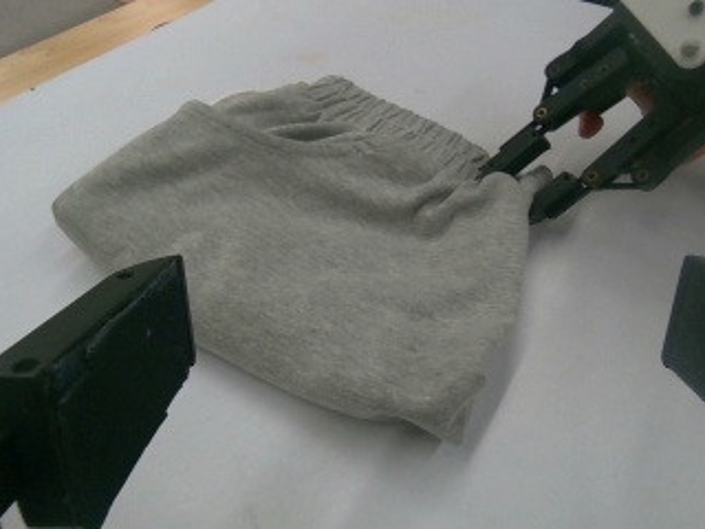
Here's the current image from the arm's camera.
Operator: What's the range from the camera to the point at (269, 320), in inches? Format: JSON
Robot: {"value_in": 7.7}
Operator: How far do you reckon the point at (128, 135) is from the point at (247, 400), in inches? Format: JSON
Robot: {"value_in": 8.3}
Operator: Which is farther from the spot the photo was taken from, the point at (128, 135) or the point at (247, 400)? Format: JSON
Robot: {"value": "point at (128, 135)"}
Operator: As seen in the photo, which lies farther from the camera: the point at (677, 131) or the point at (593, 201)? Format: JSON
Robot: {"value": "point at (593, 201)"}
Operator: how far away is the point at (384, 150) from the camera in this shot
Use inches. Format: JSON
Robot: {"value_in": 9.9}
